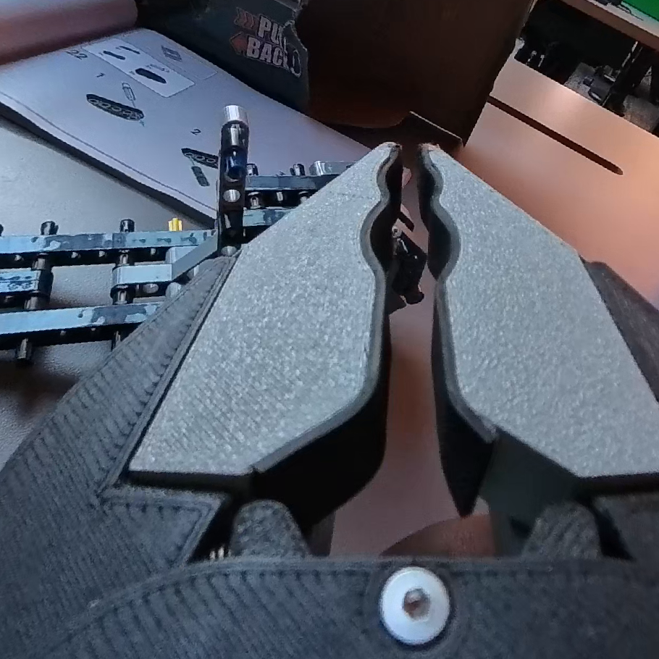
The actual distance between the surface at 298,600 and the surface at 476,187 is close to 7.9 cm.
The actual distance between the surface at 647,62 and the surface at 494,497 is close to 202.6 cm.
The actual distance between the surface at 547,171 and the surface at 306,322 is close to 38.3 cm.
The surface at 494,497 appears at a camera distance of 7.6 cm.
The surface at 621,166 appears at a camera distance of 46.8 cm.
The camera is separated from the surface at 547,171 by 40.9 cm.
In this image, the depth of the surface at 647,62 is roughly 161.0 cm.
